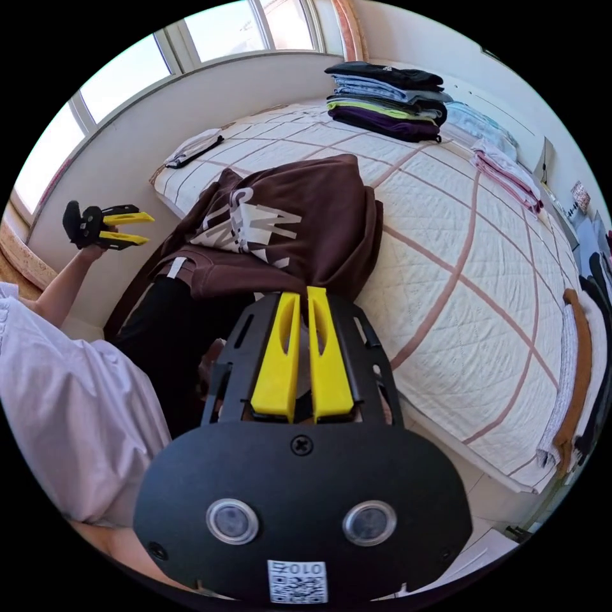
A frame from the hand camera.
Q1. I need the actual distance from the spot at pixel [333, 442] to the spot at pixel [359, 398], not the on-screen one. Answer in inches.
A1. 0.9 in

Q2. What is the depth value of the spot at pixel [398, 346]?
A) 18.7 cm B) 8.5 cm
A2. A

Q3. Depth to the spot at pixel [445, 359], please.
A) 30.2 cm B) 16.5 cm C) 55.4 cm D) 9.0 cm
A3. B

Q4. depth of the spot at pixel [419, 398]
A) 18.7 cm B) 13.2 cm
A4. A

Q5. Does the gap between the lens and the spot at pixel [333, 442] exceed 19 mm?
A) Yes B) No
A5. A

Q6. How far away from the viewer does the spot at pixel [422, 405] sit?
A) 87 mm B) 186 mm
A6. B

